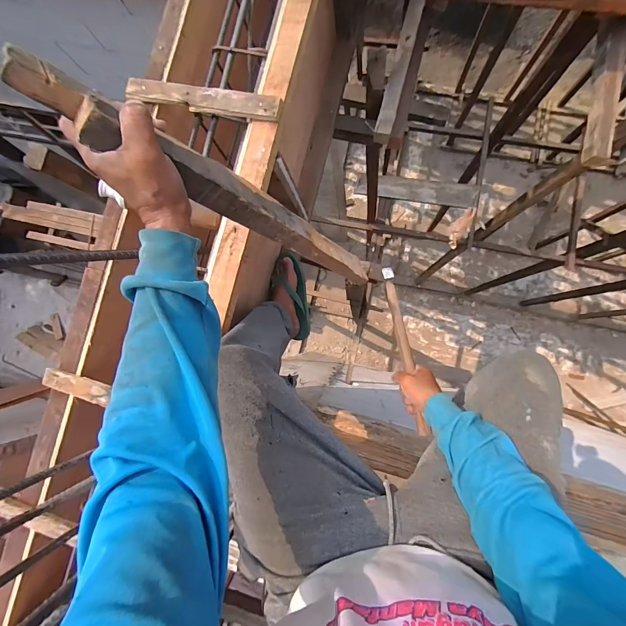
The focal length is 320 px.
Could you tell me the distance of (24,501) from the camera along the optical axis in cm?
64.2

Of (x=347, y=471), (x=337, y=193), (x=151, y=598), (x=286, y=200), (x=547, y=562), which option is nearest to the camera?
(x=151, y=598)

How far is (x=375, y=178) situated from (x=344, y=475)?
1.306 meters

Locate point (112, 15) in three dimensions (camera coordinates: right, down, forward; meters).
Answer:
(-0.865, -1.283, 1.344)

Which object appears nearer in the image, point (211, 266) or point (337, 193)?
point (211, 266)

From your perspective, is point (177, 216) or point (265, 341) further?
point (265, 341)

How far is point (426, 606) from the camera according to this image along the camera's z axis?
294 mm

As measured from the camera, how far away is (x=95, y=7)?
132.5 cm

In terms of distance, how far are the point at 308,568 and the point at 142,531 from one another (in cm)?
28.2

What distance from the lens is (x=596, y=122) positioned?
0.922 meters

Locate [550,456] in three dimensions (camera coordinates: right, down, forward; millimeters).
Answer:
(343, 206, 468)

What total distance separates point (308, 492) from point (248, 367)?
19.4 centimetres

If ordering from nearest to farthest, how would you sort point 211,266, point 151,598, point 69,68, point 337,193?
point 151,598
point 211,266
point 69,68
point 337,193

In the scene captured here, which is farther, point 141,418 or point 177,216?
point 177,216

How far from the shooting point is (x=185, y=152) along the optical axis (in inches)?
12.82

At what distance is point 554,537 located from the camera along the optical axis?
13.10 inches

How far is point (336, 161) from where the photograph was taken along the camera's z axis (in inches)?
81.37

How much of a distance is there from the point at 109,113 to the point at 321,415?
820 mm

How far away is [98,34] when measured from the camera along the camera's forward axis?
1436 mm

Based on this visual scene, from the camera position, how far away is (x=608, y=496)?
0.831 metres

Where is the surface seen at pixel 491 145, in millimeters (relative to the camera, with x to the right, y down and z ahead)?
(1143, -1078, 2036)

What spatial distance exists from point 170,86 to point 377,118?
1.834 feet

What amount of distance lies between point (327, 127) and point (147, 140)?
0.844m
